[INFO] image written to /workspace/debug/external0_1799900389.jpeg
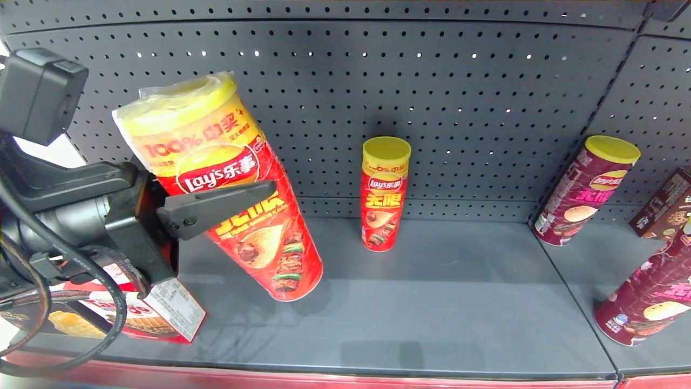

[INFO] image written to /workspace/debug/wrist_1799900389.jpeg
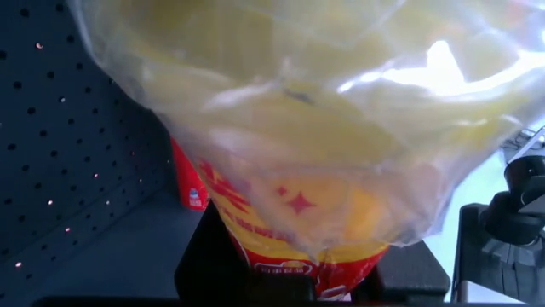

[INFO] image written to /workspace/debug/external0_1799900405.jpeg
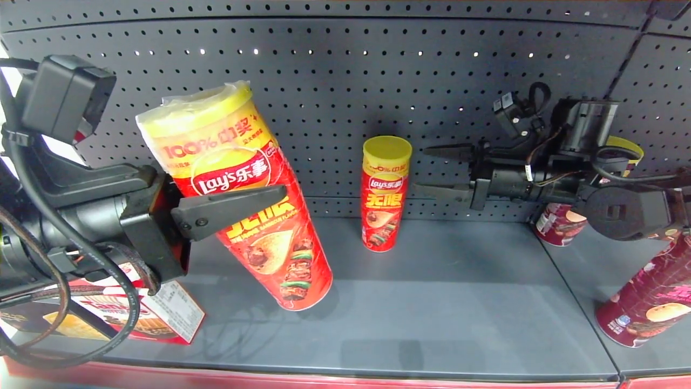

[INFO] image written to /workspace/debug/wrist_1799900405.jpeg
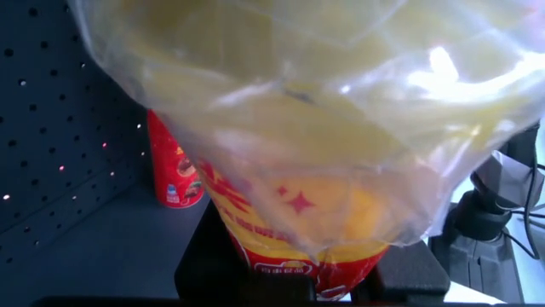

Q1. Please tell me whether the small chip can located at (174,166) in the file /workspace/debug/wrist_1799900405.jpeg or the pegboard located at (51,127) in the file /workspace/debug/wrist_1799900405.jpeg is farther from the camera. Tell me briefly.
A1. Looks like the small chip can.

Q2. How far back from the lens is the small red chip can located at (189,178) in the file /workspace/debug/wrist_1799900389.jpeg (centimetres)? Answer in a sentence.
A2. That's 35.9 cm.

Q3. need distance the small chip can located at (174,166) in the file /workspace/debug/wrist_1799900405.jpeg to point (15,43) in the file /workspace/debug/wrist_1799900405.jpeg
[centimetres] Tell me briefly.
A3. Somewhere around 17.7 cm.

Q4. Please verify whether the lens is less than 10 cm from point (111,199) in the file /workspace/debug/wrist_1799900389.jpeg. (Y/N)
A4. N.

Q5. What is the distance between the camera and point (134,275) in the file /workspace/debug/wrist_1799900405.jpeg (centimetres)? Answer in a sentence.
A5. Its depth is about 30.3 cm.

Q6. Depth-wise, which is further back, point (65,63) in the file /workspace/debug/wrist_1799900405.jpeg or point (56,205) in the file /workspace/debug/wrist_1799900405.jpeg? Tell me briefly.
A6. Point (56,205) in the file /workspace/debug/wrist_1799900405.jpeg, I'd say.

